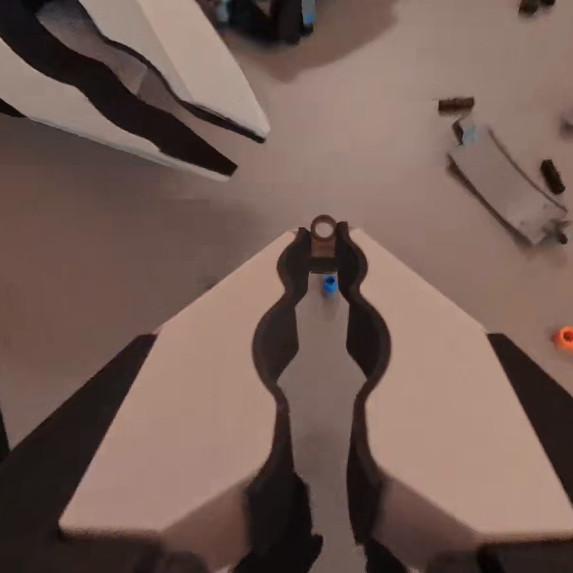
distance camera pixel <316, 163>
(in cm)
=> 24.4
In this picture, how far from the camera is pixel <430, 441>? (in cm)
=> 7.3
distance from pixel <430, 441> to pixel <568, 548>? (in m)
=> 0.020
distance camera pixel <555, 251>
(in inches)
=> 8.7
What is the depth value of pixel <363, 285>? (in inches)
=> 4.2
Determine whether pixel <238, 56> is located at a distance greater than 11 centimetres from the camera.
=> Yes.
